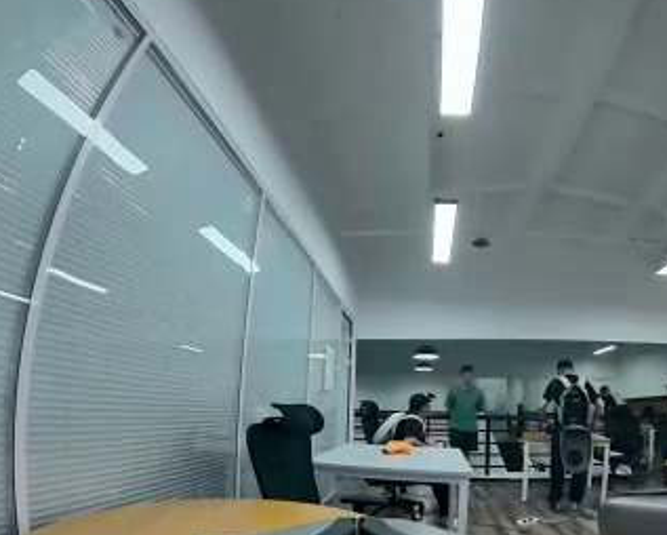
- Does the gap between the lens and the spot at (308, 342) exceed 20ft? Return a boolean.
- false
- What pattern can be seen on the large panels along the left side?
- They have thin horizontal stripes.
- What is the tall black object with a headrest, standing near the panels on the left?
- It is an office chair.
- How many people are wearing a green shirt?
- One person is wearing a green shirt.
